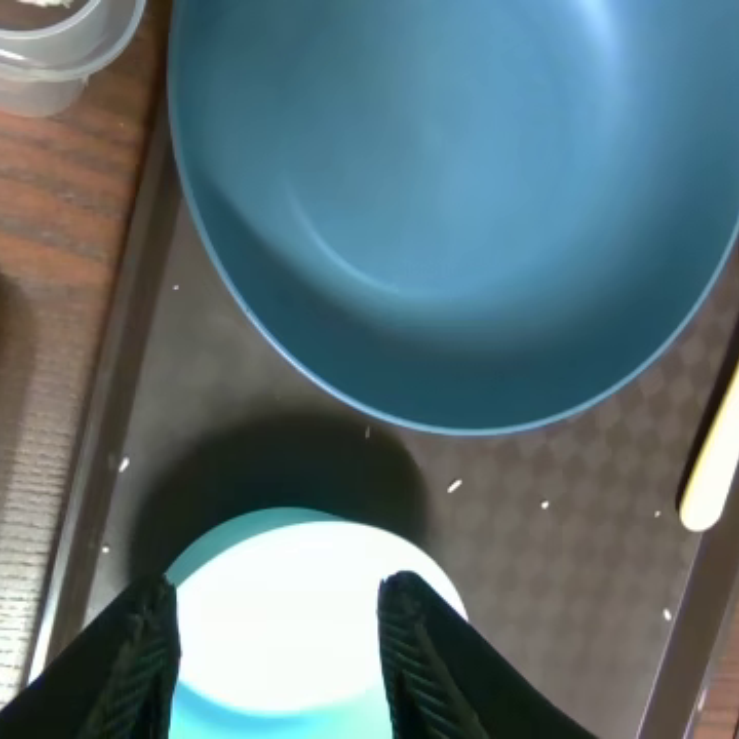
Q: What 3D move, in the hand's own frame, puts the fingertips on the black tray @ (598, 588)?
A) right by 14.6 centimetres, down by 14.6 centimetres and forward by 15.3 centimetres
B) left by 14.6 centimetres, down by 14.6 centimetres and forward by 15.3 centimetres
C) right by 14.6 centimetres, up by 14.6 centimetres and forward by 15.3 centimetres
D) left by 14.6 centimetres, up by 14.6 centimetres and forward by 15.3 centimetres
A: A)
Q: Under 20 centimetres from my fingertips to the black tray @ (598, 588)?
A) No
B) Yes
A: A)
